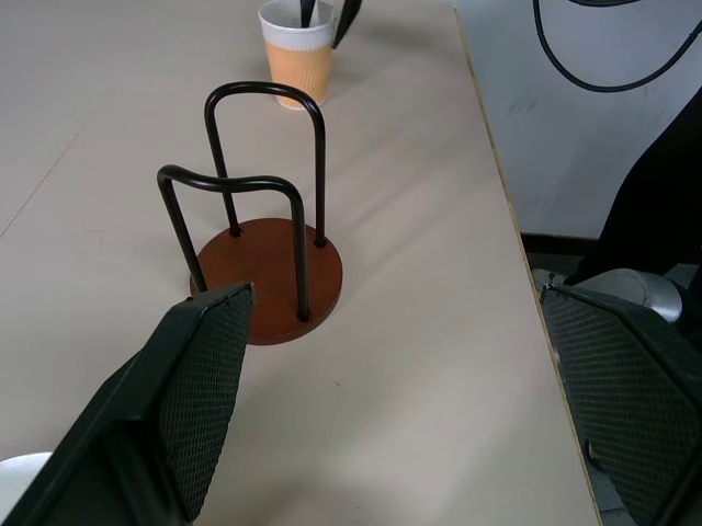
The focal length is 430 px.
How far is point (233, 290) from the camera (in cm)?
9.3
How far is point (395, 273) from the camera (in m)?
0.31
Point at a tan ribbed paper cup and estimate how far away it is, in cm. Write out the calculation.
Pixel: (298, 52)
Endpoints: (267, 52), (330, 52)
Span in pixels = 330 - 267 = 63 px
Actual span ≈ 6.1 cm
Depth = focal length × actual span / span in pixels = 430 × 6.1 / 63 = 41.6 cm
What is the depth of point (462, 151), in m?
0.40
